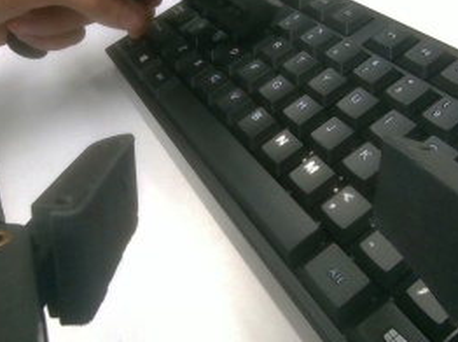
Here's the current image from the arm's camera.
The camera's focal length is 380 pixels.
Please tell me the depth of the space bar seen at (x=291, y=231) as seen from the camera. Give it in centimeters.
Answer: Close to 13.9cm.
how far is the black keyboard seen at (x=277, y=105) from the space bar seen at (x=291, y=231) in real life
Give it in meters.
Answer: Close to 0.063m.
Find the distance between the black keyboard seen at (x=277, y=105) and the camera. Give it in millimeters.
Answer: Approximately 179mm.
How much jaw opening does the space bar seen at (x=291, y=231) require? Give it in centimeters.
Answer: The space bar seen at (x=291, y=231): about 1.7cm.
